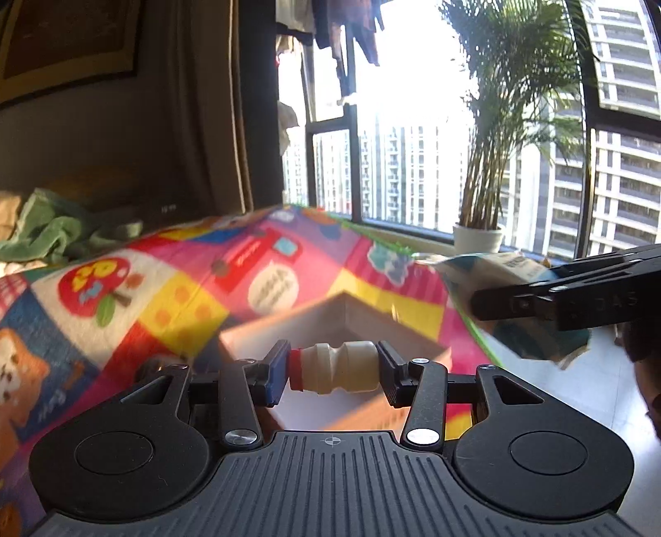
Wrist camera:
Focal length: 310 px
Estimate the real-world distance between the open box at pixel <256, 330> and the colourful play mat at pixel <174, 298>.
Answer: 128 mm
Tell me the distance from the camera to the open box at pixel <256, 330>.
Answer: 374 mm
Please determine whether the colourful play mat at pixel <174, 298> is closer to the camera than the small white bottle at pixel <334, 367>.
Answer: no
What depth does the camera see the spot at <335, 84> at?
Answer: 2540 mm
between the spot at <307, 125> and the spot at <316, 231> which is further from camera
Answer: the spot at <307, 125>
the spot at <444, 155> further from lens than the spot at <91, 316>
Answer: yes
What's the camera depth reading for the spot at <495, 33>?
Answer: 1101 mm
